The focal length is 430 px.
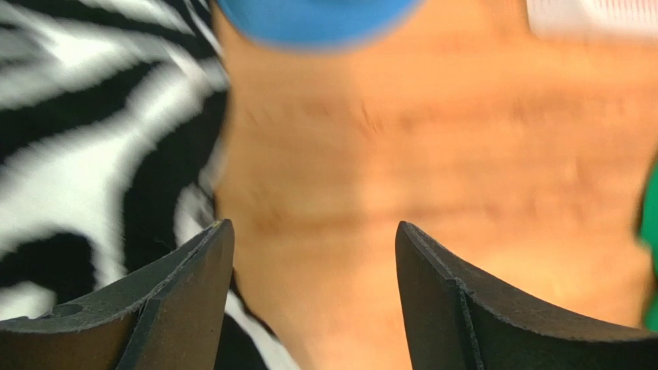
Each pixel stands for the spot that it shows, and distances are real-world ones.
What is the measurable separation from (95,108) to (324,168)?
219 mm

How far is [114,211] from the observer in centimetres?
23.3

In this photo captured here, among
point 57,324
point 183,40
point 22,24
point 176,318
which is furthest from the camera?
point 183,40

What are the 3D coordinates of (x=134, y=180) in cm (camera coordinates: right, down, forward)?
(-11.2, -0.2, 24.2)

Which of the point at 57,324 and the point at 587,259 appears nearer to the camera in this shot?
the point at 57,324

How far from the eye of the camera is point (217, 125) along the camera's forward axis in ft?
1.16

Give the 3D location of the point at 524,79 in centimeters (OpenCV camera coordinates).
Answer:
(22.0, -11.9, 48.6)

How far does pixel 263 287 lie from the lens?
1.257ft

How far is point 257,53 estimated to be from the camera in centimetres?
40.4

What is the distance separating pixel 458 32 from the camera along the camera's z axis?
18.42 inches

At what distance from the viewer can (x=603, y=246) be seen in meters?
0.49

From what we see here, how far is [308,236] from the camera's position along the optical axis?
39.9cm

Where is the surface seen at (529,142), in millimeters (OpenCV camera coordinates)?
(221, -47, 479)

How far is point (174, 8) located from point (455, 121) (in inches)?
11.76

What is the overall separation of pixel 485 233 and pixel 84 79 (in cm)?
38.6

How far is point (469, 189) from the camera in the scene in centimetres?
45.2

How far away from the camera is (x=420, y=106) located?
0.45 metres

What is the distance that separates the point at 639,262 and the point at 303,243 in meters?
0.40

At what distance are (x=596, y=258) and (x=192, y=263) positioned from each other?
513 millimetres

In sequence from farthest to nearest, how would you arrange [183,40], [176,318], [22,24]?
[183,40] > [22,24] > [176,318]

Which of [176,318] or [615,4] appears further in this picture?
[615,4]

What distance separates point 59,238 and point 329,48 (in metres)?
0.30
